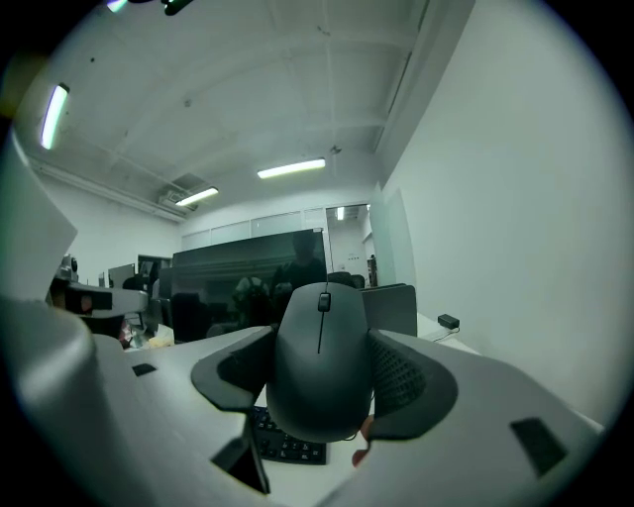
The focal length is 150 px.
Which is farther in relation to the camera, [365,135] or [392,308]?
[365,135]

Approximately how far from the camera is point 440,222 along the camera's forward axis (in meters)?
1.368

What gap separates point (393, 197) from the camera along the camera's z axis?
2.412 metres

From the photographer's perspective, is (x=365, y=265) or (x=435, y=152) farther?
(x=365, y=265)

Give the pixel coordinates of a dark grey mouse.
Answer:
(322, 357)

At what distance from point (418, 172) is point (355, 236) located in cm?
213.0

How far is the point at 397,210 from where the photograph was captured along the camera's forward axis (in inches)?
92.02

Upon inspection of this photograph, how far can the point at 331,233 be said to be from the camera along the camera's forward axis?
3579 mm

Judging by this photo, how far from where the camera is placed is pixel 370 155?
348.3 centimetres

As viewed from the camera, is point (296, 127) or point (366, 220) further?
point (366, 220)

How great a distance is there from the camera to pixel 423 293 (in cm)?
178.7

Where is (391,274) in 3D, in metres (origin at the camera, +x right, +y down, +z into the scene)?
(1.337, 0.368, 2.564)

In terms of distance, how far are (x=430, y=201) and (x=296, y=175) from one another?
3.212 meters

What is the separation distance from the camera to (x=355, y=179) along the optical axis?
3.468 metres

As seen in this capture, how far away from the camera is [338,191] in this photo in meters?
3.484

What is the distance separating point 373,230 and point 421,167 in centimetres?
168.7

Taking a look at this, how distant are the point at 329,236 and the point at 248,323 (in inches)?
125.50

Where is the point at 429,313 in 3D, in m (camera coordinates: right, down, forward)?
(1.467, 0.778, 1.645)
